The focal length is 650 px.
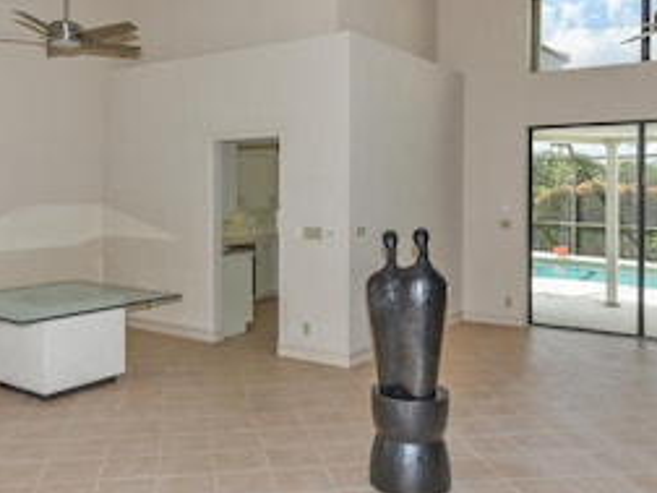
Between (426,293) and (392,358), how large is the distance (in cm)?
39

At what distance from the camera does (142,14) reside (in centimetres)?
711

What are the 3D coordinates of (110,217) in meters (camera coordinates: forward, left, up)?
(7.11, 2.47, 0.34)

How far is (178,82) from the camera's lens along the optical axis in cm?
647

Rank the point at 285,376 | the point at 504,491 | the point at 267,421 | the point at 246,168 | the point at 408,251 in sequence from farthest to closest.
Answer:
the point at 246,168 → the point at 408,251 → the point at 285,376 → the point at 267,421 → the point at 504,491

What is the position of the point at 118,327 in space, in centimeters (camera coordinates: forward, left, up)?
(506, 168, -62)

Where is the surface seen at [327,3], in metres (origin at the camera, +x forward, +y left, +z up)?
(5.86, 0.04, 2.26)

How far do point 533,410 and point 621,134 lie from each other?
11.8 ft

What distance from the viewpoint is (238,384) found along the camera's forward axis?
519 centimetres

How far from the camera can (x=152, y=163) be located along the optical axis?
22.2 feet

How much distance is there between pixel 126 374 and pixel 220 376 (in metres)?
0.78

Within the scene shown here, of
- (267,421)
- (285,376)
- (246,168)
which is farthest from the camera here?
(246,168)

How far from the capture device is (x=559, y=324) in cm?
750

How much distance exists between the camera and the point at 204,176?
638 cm

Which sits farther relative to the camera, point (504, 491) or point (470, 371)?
point (470, 371)

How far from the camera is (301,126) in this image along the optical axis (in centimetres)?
577

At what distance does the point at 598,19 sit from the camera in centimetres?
692

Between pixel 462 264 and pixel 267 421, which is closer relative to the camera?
pixel 267 421

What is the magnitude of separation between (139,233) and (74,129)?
1346 millimetres

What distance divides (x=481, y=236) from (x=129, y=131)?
13.7 ft

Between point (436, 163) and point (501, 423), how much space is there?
3.33m

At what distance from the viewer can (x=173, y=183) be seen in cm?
662

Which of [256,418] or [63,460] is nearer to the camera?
[63,460]
